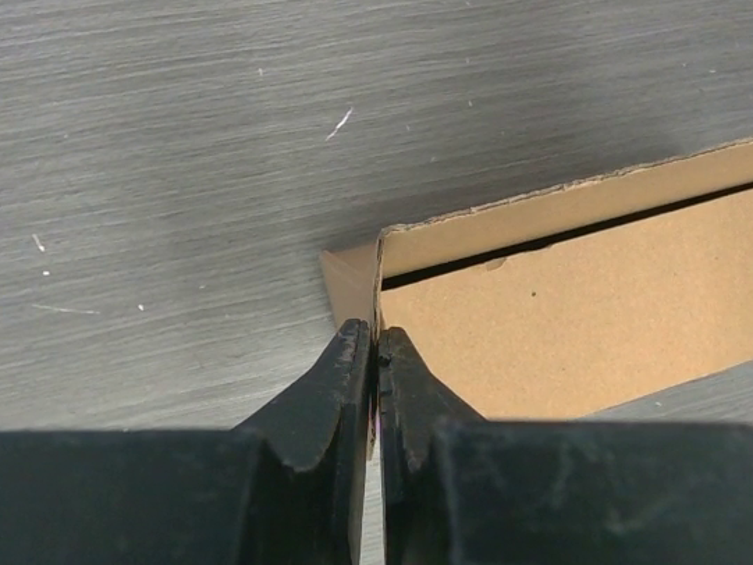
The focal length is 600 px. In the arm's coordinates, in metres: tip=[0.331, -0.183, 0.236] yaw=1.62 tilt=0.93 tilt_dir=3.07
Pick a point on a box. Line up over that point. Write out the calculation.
Box: at (579, 295)
Where the gripper would land: (315, 310)
Error right in the picture ~ 0.072 m
Error up in the picture ~ 0.010 m
Picture right, in the arm's axes = (cos(yaw), sin(yaw)) = (cos(1.62), sin(1.62)) = (-0.049, 0.999)
Picture up, in the arm's axes = (-sin(yaw), cos(yaw)) = (-0.999, -0.049)
Move = error right * picture right + error up * picture up = 0.072 * (-0.049, 0.999) + 0.010 * (-0.999, -0.049) = (-0.014, 0.071) m
Target = tip + move = (0.331, -0.183) + (-0.014, 0.071) = (0.317, -0.112) m
Length of the move = sqrt((-0.014)**2 + 0.071**2) = 0.072 m
Lined up to begin with (within 0.02 m)? 0.072 >= 0.02, so no
